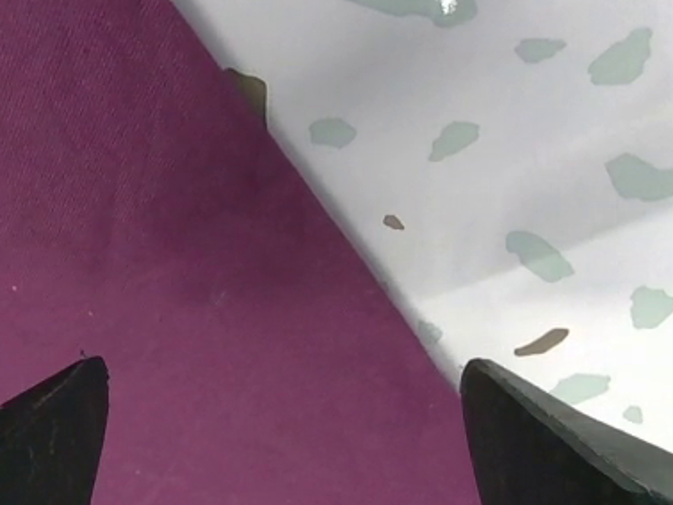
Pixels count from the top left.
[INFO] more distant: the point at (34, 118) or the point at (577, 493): the point at (34, 118)
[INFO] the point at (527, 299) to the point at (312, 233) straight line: 5.5 cm
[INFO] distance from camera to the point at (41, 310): 16.9 cm
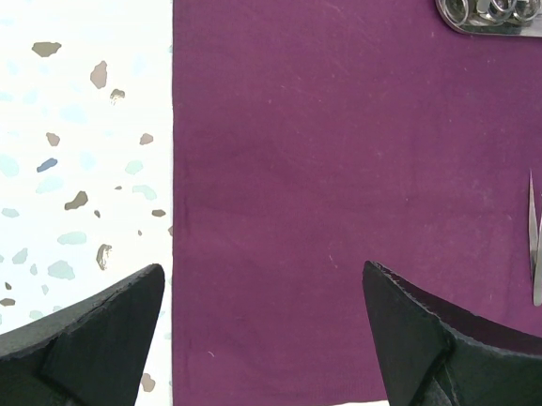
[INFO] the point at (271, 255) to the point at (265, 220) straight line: 2.9 cm
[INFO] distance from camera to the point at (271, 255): 30.2 cm
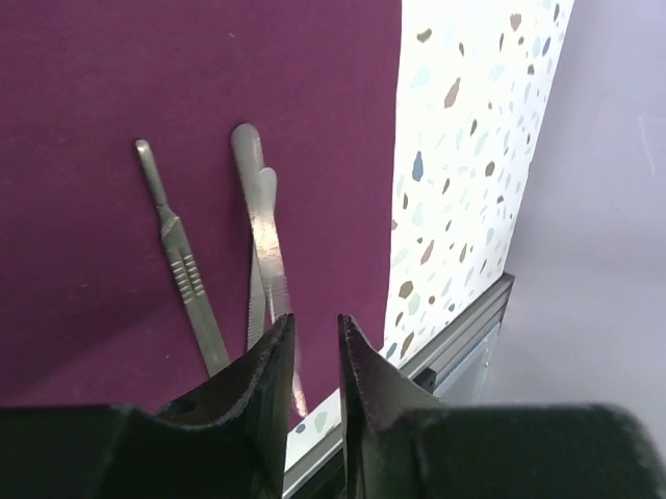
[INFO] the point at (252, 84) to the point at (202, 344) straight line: 11.0 cm
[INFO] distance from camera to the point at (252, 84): 15.0 cm
